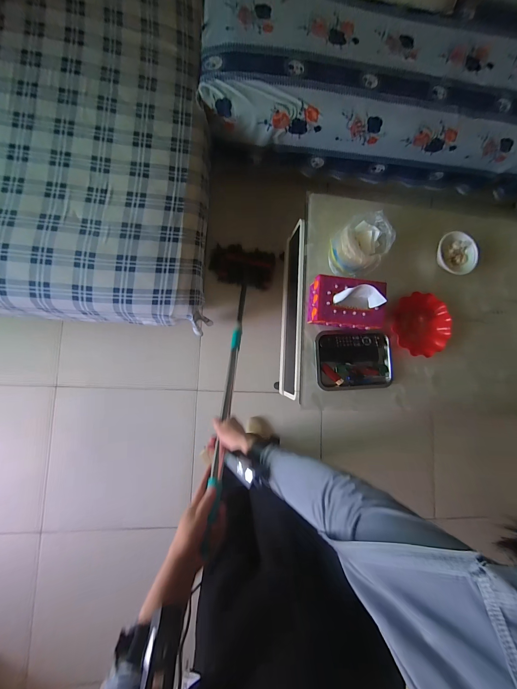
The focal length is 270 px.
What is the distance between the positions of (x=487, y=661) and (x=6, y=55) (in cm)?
155.3

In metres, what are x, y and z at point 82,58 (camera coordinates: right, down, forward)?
(-0.565, -0.918, 0.872)

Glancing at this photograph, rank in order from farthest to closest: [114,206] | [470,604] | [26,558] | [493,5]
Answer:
[26,558] > [493,5] > [114,206] > [470,604]

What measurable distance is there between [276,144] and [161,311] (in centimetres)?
83.7

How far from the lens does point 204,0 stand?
100.0 centimetres

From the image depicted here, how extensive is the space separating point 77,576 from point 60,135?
1.77 metres

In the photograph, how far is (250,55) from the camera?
97.4 cm

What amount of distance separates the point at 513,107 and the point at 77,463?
7.841ft

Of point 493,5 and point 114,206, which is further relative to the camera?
point 493,5

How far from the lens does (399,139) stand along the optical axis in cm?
108.5

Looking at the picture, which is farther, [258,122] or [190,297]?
[258,122]

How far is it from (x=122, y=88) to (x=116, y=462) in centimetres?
159.4

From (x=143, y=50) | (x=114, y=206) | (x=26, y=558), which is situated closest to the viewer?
(x=114, y=206)

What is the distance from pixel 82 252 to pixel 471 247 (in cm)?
126.1

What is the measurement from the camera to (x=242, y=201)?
1.29 meters

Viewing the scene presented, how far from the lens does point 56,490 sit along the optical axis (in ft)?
3.94

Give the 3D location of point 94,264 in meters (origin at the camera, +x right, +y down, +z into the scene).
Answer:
(-0.496, -0.240, 0.819)

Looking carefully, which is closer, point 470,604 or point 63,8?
point 470,604

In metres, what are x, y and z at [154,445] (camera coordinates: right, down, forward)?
(-0.613, 0.598, 1.599)

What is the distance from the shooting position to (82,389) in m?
1.32

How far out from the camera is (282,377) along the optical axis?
1.21 metres

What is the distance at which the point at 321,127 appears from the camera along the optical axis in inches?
40.89

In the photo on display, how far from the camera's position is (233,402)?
1.26m
